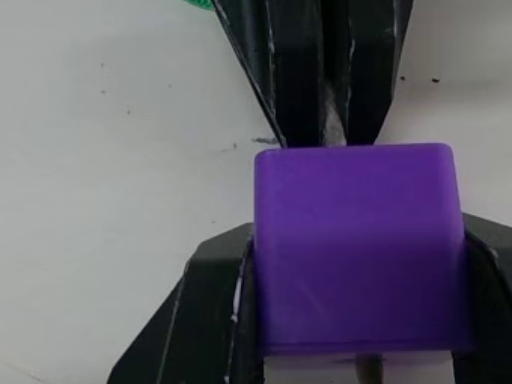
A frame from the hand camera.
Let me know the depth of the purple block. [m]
0.078m
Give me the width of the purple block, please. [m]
0.029m
